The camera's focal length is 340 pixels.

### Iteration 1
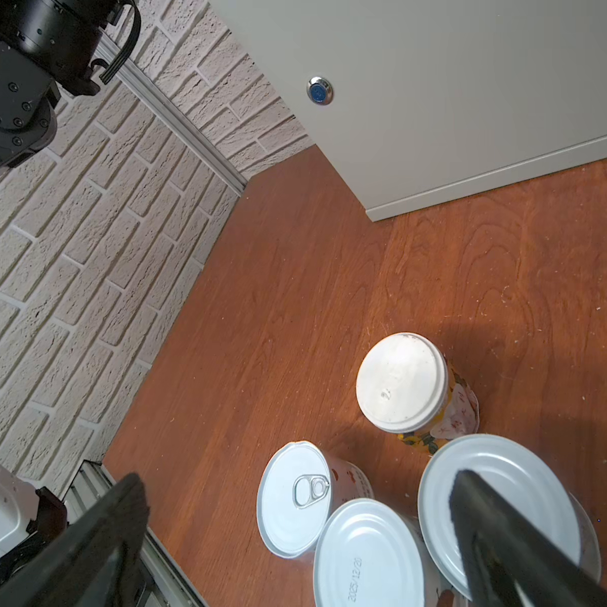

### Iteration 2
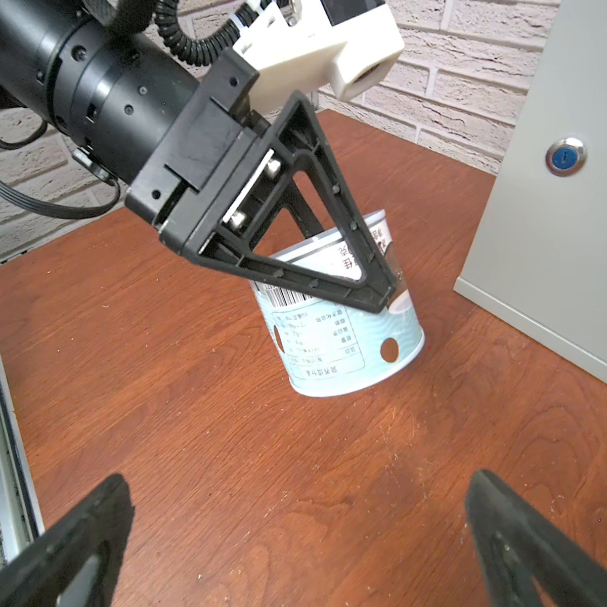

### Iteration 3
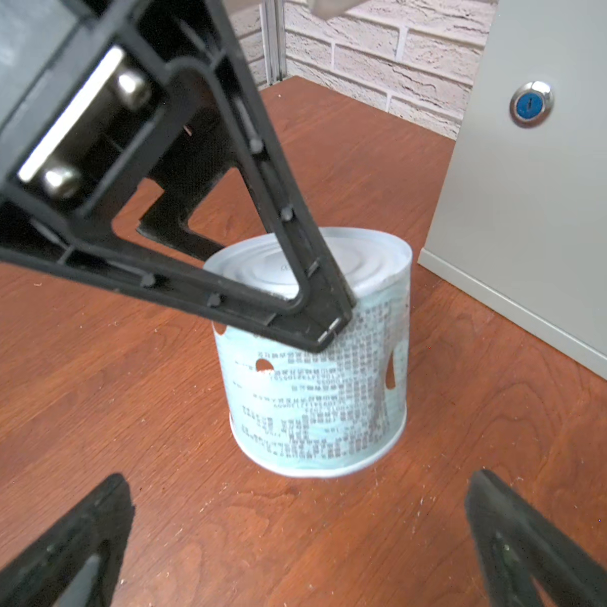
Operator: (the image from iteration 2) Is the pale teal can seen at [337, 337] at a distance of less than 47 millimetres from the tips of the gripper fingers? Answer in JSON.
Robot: {"value": false}
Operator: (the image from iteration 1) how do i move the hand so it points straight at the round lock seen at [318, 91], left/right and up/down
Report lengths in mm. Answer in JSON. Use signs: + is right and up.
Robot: {"right_mm": 26, "up_mm": 104}
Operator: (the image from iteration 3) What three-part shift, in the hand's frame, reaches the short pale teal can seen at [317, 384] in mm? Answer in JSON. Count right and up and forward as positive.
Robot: {"right_mm": 7, "up_mm": 21, "forward_mm": 17}
